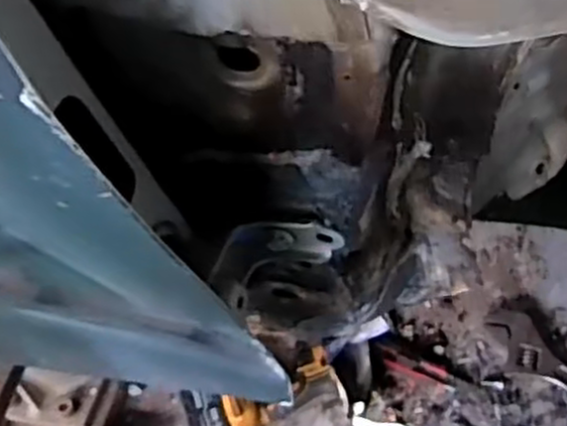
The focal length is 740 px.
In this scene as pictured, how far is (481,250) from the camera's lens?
1.119m

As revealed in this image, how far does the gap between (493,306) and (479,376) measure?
0.112 m

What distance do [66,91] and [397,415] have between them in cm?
77.6

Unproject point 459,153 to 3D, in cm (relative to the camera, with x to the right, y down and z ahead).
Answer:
(12.8, -4.4, 52.4)

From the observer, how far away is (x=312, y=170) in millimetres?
445

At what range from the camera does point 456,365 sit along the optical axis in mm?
1042

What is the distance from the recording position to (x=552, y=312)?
1037mm

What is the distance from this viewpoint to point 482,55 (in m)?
0.443

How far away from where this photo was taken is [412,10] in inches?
11.23

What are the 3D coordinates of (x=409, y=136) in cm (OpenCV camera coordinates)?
(8.9, -5.3, 50.9)

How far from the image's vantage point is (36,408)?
1140 mm

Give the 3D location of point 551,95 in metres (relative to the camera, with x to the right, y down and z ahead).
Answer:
(0.268, -0.119, 0.703)

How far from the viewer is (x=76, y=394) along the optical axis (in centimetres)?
113.4

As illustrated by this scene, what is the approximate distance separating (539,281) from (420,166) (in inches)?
23.33

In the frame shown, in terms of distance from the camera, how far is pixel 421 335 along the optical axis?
1.083 metres
